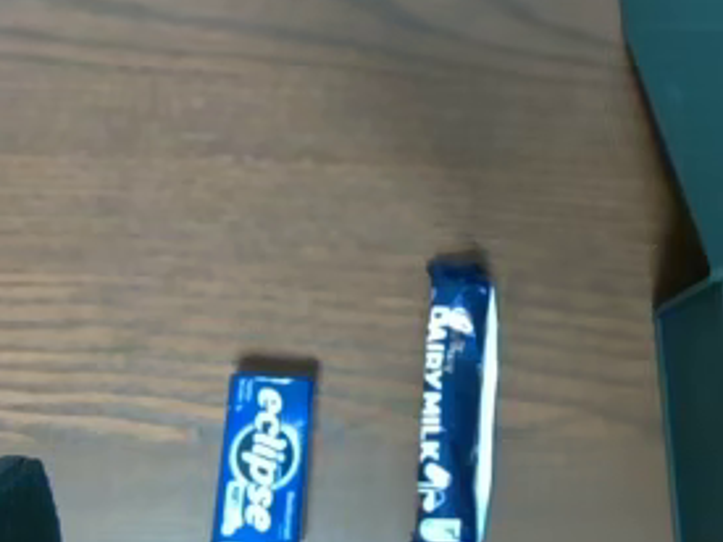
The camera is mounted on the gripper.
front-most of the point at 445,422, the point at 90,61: The point at 445,422
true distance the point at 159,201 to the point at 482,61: 191 millimeters
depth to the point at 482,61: 470 millimeters
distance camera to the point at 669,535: 417 millimeters
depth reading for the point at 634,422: 429 millimeters
